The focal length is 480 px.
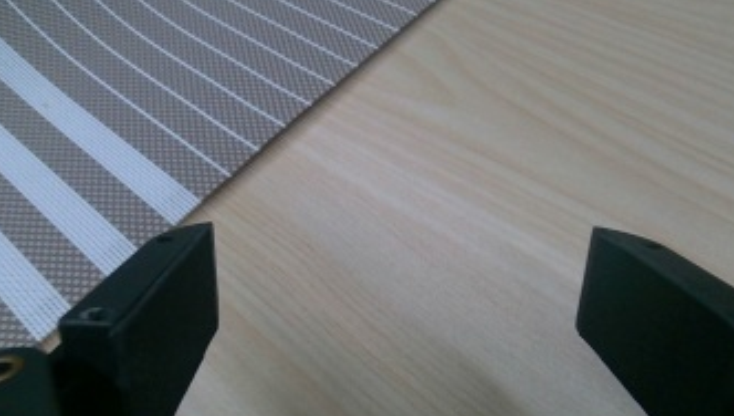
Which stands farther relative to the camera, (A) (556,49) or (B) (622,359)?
(A) (556,49)

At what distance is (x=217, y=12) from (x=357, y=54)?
65mm

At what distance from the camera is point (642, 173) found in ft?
0.529

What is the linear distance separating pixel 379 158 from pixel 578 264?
70mm

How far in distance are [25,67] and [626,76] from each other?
0.233 metres

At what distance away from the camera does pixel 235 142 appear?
0.540 ft

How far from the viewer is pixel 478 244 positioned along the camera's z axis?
0.147 metres

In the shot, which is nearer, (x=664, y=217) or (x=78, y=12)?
(x=664, y=217)

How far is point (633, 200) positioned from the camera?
0.156 m

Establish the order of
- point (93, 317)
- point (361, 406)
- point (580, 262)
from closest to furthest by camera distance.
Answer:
point (93, 317) → point (361, 406) → point (580, 262)

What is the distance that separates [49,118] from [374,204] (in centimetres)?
12.4

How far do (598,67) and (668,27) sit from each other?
1.64 inches

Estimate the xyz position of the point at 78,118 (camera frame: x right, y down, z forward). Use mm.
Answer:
(-105, -33, 171)

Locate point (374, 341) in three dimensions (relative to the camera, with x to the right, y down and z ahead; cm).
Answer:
(0.2, 3.6, 13.1)

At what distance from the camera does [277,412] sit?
0.121 metres

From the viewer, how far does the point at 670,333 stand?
74mm

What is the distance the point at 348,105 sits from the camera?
177 mm

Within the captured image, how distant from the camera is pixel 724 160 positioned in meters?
0.165

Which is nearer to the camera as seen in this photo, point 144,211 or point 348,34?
point 144,211

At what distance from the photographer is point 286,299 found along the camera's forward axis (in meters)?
0.137

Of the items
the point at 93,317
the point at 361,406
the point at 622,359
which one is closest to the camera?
the point at 93,317

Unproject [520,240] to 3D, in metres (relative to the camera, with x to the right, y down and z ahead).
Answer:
(0.047, 0.010, 0.148)

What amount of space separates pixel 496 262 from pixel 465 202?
0.072 feet
